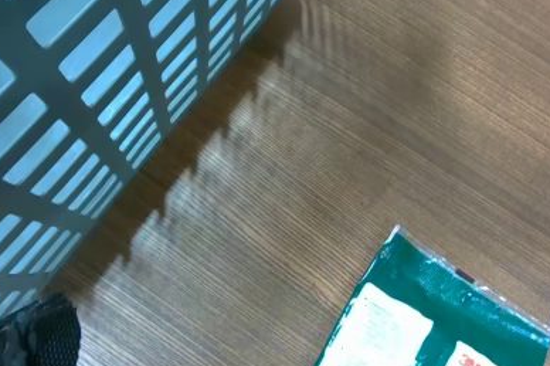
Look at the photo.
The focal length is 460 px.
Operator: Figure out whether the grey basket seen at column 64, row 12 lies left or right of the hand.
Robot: Left, no doubt.
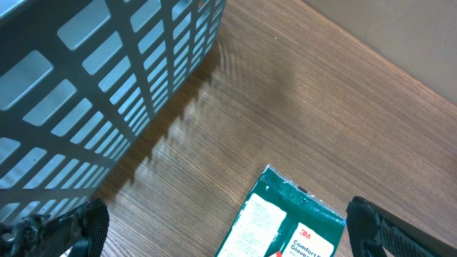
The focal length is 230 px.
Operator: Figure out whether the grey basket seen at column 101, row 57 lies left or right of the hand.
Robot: Left, no doubt.
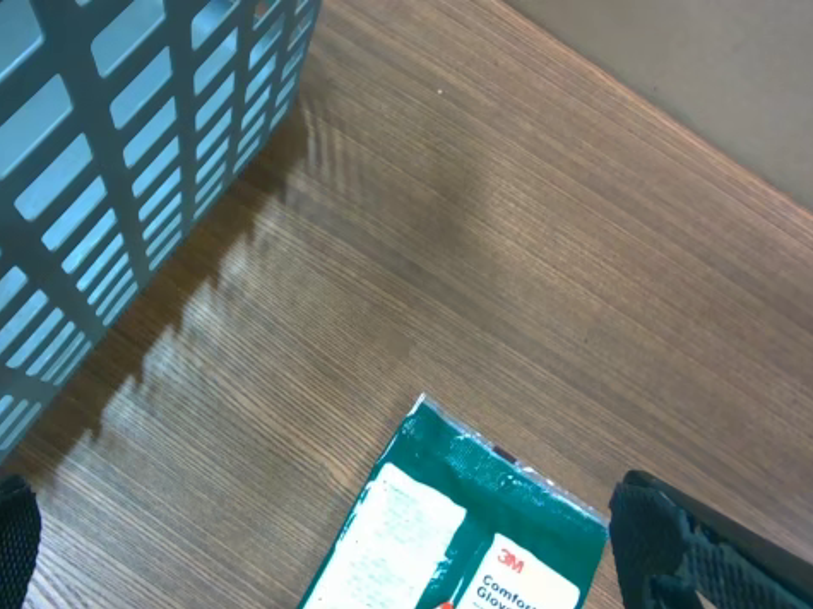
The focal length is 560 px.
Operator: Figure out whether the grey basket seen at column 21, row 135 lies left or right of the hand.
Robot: Left, no doubt.
